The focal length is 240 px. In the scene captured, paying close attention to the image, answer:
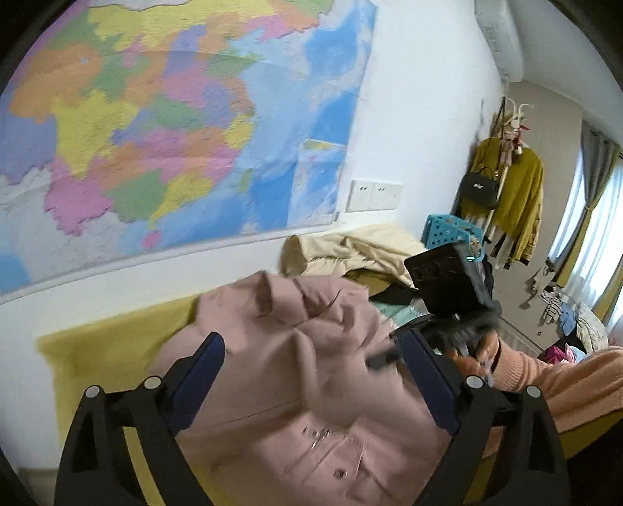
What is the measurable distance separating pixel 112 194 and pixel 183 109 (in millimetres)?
156

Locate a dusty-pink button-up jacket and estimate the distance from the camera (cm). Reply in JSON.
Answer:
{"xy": [296, 366], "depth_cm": 34.1}

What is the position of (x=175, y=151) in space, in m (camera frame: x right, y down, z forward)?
(-0.195, -0.168, 0.276)

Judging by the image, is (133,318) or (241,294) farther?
(241,294)

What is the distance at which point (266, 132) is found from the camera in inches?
13.85

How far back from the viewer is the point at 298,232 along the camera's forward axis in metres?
0.515

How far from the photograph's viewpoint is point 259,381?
12.14 inches

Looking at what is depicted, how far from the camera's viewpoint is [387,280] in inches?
22.05

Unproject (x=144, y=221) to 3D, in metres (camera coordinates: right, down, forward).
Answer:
(-0.253, -0.071, 0.296)

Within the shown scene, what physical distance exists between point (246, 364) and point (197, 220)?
240mm

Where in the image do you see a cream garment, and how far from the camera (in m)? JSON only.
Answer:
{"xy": [350, 249], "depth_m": 0.514}

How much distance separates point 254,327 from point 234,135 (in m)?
0.324

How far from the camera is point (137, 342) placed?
33.7 cm

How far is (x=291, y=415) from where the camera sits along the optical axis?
0.918 feet

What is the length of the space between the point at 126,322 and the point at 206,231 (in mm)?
222

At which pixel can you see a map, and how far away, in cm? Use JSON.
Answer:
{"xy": [175, 117], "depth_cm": 24.9}

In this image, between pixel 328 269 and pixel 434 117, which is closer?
pixel 328 269

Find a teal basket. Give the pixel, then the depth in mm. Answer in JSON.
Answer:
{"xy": [447, 230], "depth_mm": 900}

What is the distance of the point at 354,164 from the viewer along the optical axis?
0.523 meters

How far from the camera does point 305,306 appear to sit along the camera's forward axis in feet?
1.446

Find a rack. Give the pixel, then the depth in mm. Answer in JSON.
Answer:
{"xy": [501, 183], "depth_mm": 925}

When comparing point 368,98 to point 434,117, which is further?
point 434,117
